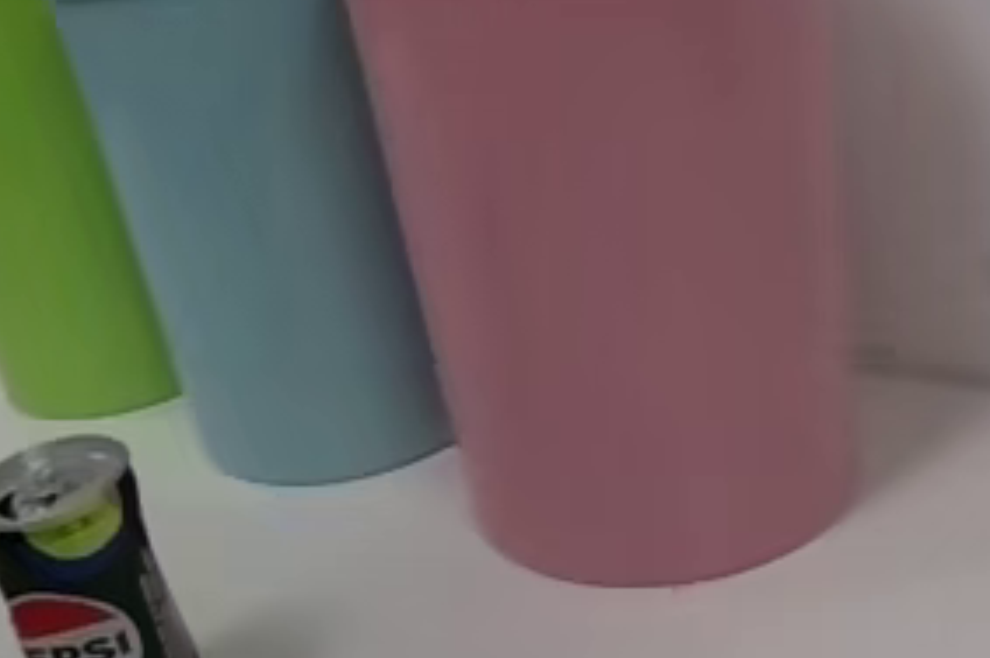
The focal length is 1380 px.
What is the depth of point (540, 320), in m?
0.442
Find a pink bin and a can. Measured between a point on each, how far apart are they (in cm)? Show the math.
Pink bin: pixel (610, 159), depth ~ 40.9 cm
Can: pixel (78, 579), depth ~ 40.9 cm
Offset in the image plane ~ 20.1 cm
Depth offset = 40.9 - 40.9 = 0.0 cm
Straight-line distance = sqrt(offset in the image plane**2 + depth offset**2) = sqrt(20.1**2 + 0.0**2) = 20.1 cm
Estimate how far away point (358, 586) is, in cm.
51.9
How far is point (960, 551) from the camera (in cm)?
45.9
